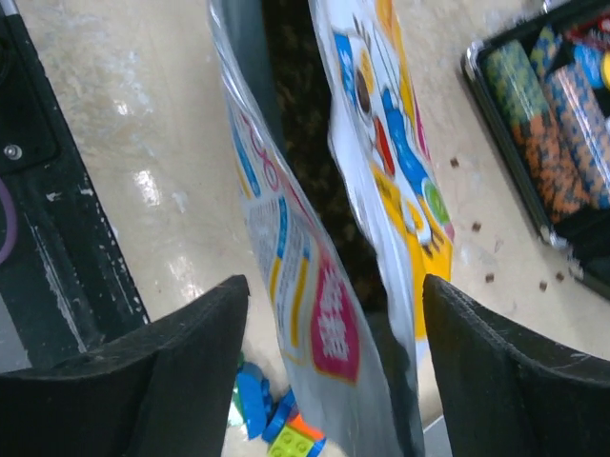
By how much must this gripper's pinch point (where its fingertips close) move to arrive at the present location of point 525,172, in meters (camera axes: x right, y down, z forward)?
(0.194, -0.080, 0.219)

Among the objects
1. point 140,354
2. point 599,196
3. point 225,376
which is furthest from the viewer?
point 599,196

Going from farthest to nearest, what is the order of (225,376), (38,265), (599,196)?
(38,265)
(599,196)
(225,376)

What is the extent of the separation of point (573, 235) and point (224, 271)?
0.33 meters

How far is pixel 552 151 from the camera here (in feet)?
1.17

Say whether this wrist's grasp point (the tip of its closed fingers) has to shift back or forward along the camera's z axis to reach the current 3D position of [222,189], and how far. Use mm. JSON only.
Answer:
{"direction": "forward", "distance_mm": 254}

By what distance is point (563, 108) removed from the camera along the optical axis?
360 millimetres

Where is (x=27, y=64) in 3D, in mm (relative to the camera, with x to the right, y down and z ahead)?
(-249, -148, 393)

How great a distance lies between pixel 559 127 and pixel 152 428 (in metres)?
0.42

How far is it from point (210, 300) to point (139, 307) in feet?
1.04

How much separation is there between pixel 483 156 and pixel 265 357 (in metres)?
0.29

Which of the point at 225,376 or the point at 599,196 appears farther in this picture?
the point at 599,196

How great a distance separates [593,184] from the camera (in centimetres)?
36.2

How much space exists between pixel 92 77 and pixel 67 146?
0.222ft

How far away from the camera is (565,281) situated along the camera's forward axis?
0.41 meters

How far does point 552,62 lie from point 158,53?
0.37m

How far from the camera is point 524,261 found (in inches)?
15.94

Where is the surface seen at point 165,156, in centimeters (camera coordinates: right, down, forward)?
(-13.0, -6.7, 40.1)

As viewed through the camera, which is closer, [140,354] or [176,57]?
[140,354]

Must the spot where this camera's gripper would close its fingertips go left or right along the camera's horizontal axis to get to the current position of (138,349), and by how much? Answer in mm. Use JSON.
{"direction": "left", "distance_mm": 43}

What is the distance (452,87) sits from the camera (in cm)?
39.9

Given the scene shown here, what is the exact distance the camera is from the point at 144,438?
0.241 feet

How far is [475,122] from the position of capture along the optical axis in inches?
15.76

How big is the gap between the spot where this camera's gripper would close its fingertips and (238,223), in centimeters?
26.8

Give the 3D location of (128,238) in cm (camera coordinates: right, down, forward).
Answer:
(-16.6, 1.0, 40.3)

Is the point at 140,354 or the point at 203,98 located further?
the point at 203,98

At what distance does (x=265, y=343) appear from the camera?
0.41 m
